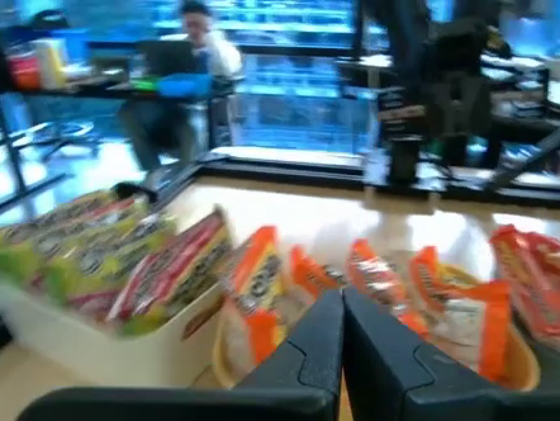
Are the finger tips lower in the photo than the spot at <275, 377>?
No.
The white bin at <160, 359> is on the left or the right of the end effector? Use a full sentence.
The side of the gripper that the white bin at <160, 359> is on is the left.
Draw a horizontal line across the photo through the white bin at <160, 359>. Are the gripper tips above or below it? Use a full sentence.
In the photo, the gripper tips are above the white bin at <160, 359>.
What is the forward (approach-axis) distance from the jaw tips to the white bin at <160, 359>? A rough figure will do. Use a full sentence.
The forward offset of the white bin at <160, 359> from the gripper's fingertips along the tool axis is 14 centimeters.
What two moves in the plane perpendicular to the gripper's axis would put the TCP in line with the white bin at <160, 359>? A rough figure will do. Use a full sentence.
The in-plane displacement from the gripper axis to the white bin at <160, 359> amounts to 11 centimeters left and 12 centimeters down.
